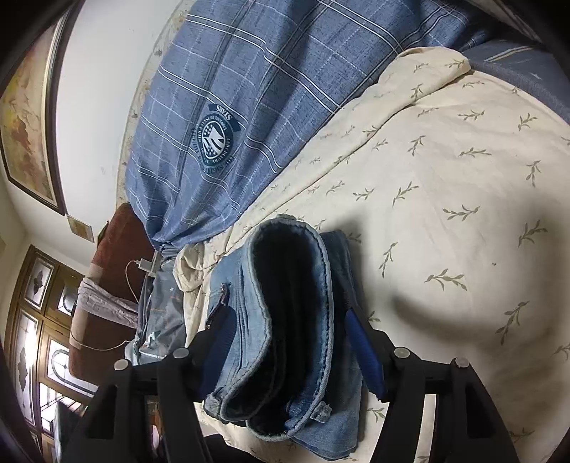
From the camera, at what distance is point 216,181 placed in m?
0.477

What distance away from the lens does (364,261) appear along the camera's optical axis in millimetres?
173

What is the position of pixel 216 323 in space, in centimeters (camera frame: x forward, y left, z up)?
(9.8, 3.5, -3.5)

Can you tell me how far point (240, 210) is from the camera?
0.488 m

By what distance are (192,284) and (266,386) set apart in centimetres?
50.1

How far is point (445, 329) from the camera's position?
0.320ft

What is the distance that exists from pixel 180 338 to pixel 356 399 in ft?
1.833

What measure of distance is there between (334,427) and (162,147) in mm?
654

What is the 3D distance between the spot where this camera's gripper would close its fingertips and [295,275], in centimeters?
4.2

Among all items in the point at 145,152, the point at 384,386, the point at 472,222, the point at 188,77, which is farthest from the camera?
the point at 145,152

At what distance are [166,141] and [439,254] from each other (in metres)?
0.608

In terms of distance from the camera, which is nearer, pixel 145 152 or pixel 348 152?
pixel 348 152

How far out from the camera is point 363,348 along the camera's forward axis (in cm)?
8.8

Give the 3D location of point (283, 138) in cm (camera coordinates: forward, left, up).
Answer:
(35.5, 1.0, 20.2)

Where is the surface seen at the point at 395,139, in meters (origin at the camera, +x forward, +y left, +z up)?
(0.174, -0.102, 0.108)

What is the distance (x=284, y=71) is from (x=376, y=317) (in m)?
0.374

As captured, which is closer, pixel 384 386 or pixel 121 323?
pixel 384 386

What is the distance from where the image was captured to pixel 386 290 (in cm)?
14.5

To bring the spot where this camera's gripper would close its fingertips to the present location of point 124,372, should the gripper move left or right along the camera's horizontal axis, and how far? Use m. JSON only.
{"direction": "left", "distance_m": 0.064}

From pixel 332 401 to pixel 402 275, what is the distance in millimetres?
102

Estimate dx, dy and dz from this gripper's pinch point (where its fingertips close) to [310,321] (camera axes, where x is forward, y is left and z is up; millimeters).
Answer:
(21, -14, -14)

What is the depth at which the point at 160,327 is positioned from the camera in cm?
55.0

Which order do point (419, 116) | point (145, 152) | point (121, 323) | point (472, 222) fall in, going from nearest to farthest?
point (472, 222) → point (419, 116) → point (145, 152) → point (121, 323)

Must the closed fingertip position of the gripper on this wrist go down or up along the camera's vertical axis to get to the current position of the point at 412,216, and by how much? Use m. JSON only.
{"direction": "up", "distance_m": 0.061}

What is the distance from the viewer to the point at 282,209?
34.3cm

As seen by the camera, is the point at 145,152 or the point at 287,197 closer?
the point at 287,197

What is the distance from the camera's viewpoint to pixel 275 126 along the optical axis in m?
0.351
